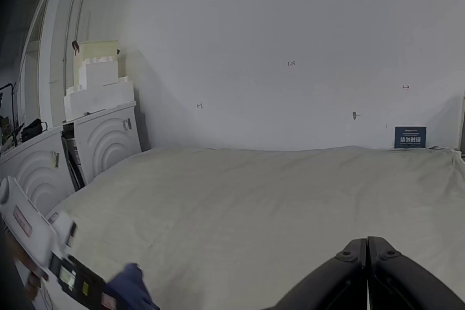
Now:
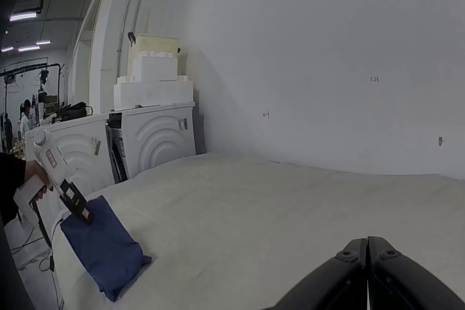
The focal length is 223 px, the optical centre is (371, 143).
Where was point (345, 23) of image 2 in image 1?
[264, 13]
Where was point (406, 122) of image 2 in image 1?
[321, 101]
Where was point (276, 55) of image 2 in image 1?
[204, 49]
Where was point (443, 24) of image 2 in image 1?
[354, 8]
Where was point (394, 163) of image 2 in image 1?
[315, 138]
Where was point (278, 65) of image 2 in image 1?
[207, 58]
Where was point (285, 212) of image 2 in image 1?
[215, 189]
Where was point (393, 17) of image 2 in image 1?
[307, 5]
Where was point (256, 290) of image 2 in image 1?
[191, 249]
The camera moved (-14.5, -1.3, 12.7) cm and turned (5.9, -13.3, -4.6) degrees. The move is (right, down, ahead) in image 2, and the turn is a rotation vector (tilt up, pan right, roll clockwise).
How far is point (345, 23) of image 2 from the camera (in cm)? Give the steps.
Match in image 1: (264, 13)
Lens distortion: too large to triangulate
Estimated depth: about 105.0 cm
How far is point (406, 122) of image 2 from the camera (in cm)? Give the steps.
Match in image 1: (321, 101)
Lens distortion: small
With the camera's turn undone = (321, 101) rotated by (-5.9, 13.3, 4.6) degrees = (376, 123)
Parallax in x = 376 - 406 = -30 px
Pixels from centre = 376 - 371 = 5 px
Depth = (focal length * move right - pixels from centre * move ahead) / parallax = (223 * (-14.5) - 5 * 12.7) / (-30) = (-3233.5 - 63.5) / (-30) = -3297 / (-30) = 109.9 cm
